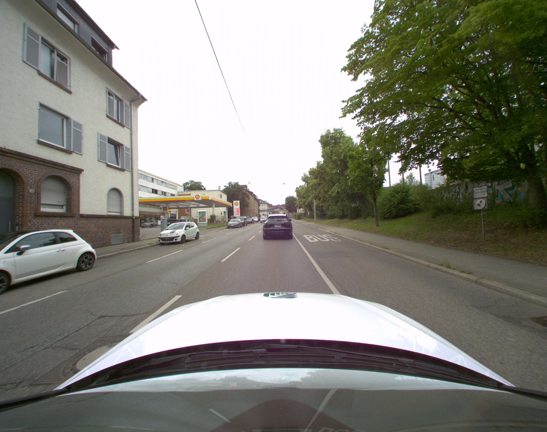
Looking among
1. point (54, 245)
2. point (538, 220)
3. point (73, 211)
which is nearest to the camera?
point (54, 245)

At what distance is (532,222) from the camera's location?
24.7 ft

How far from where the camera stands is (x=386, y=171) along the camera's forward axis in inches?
890

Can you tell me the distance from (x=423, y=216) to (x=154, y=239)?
2092 cm

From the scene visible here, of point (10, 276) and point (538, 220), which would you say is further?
point (538, 220)

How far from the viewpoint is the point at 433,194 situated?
44.7ft

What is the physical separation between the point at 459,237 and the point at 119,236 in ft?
60.9

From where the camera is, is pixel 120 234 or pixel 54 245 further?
pixel 120 234

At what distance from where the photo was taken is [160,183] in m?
54.1

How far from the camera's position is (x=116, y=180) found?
13362 mm

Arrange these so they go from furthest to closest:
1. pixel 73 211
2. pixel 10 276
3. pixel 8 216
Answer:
pixel 73 211 → pixel 8 216 → pixel 10 276

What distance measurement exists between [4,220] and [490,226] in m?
19.9

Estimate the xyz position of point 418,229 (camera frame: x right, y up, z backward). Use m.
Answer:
(7.94, -0.82, -11.49)

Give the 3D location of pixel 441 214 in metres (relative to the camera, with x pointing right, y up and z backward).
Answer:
(10.49, 0.02, -13.09)

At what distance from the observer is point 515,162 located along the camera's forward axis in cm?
681

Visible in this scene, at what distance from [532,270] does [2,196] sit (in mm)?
17089

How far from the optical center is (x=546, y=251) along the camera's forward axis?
549cm

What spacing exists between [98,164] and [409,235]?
18.0 metres

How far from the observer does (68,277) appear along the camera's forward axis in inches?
246

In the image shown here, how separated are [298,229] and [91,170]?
1790 centimetres

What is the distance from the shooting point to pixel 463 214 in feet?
38.0

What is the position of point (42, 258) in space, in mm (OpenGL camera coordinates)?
(-6602, -1212, -5755)
